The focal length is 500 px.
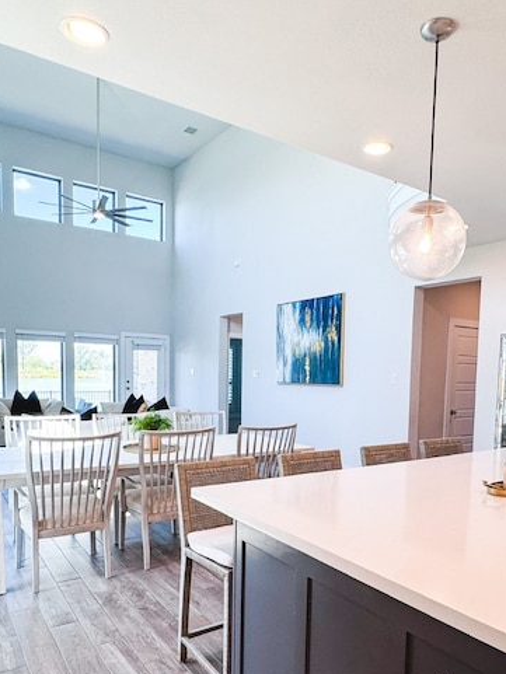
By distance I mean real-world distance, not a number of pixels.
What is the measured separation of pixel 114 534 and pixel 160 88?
123 inches

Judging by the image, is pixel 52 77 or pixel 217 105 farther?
pixel 52 77

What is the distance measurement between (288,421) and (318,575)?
18.9 ft

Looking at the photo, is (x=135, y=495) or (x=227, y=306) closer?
(x=135, y=495)

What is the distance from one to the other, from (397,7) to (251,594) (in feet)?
6.89

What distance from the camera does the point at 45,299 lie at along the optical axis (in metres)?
9.59

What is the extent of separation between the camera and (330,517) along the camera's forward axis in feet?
4.94

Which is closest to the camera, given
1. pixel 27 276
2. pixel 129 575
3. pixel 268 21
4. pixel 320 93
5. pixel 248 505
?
pixel 248 505

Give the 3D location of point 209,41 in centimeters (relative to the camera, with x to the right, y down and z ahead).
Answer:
(-16, -113, 222)

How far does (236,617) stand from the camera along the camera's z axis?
1.70m

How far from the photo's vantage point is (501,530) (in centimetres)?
141

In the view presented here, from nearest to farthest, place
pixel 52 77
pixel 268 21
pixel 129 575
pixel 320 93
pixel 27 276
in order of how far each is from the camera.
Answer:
1. pixel 268 21
2. pixel 320 93
3. pixel 129 575
4. pixel 52 77
5. pixel 27 276

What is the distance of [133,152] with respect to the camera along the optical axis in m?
10.3

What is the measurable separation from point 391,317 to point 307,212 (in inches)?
81.6

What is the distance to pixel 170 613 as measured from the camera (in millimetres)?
2602

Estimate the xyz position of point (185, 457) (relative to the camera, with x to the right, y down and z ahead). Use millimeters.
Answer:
(-461, 865, 3466)

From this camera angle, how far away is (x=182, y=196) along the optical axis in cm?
1043

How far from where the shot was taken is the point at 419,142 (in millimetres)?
2970

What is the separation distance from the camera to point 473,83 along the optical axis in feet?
7.69

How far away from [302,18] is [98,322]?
28.1 feet

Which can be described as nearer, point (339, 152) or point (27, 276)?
point (339, 152)

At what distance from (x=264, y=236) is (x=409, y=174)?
440 centimetres

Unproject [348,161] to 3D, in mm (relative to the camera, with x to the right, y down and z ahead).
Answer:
(626, -1080, 3418)
